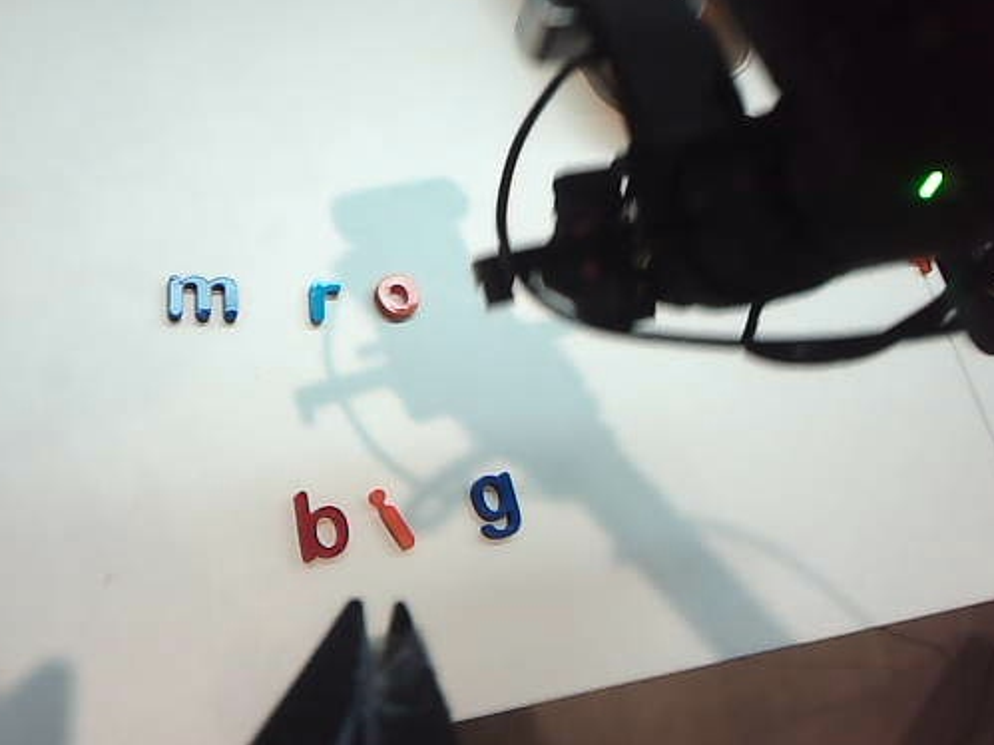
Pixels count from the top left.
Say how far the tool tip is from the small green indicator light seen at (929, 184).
7.1 inches.
